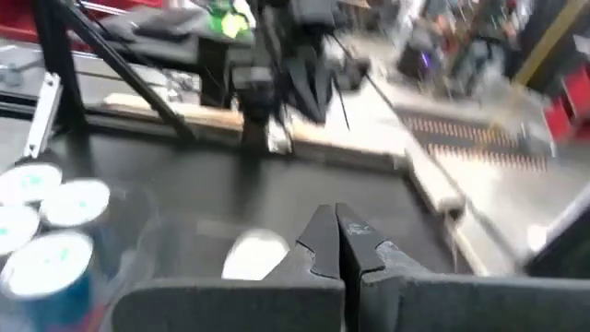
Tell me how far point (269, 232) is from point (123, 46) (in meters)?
0.75

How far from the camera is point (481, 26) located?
4045 mm

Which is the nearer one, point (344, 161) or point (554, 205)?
point (344, 161)

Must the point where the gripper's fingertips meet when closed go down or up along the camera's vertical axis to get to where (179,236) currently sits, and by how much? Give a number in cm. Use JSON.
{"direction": "down", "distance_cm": 8.2}

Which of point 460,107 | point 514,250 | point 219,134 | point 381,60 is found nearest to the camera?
point 219,134

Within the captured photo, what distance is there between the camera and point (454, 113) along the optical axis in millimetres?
3893

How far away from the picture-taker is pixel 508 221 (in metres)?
2.21

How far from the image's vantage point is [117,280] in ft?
1.19

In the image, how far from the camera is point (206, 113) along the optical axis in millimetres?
717

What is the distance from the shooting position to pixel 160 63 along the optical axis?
0.89 m

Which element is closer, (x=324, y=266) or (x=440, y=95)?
(x=324, y=266)

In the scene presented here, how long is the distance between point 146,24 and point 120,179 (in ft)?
2.27

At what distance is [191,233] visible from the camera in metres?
0.44

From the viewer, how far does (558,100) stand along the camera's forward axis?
10.960 ft

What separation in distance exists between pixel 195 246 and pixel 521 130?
4.39 m

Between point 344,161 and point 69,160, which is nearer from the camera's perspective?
point 69,160

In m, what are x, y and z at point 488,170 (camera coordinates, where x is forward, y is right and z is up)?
(2.827, 1.789, -0.025)

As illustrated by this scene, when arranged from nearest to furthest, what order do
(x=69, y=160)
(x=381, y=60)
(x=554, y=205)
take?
1. (x=69, y=160)
2. (x=554, y=205)
3. (x=381, y=60)

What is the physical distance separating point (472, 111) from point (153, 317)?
483.8 centimetres

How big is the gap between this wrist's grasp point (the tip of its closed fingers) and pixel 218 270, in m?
0.34

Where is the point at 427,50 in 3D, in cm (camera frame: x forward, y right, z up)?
(455.4, 195.1, 178.7)

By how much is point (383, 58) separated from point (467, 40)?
4.271 feet

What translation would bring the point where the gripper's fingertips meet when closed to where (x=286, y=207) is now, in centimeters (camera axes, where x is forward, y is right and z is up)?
(43.2, -3.4, -5.2)

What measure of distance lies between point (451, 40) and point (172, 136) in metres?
4.82

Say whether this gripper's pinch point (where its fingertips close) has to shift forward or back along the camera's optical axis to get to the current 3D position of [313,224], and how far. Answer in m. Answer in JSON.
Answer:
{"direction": "back", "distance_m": 0.022}

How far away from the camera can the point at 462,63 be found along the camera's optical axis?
440.8 cm

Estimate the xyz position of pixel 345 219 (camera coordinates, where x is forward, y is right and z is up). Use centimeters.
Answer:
(9.2, 1.4, -1.6)
